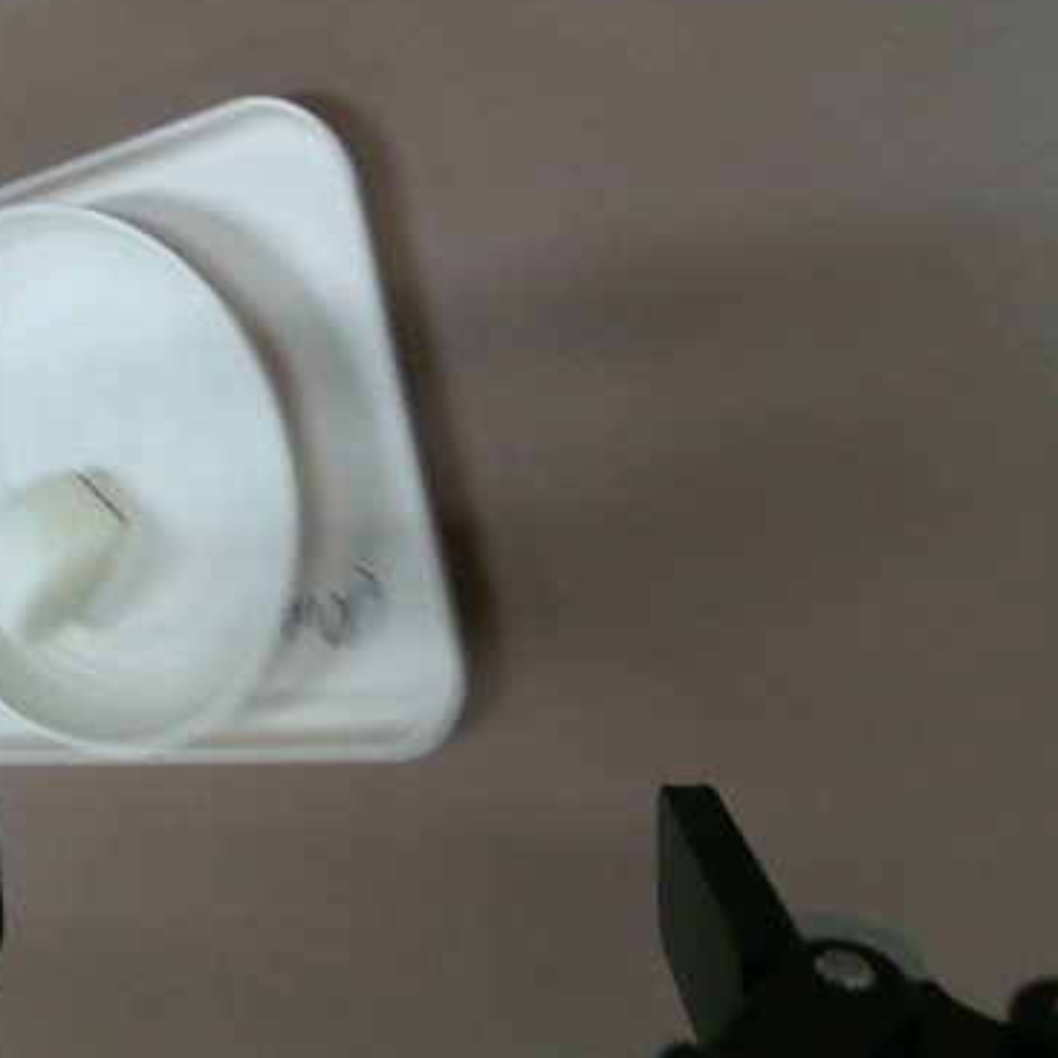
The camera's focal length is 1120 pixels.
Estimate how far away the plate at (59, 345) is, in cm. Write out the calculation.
Actual size: about 20.9 cm
Opposite edges: (60, 205), (114, 749)
Size in pixels = sqrt((114 - 60)^2 + (749 - 205)^2) = 547 px
Depth = focal length * actual size / size in pixels = 1120 * 20.9 / 547 = 42.8 cm
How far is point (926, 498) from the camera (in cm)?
29.2
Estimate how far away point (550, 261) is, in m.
0.329
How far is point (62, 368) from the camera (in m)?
0.423
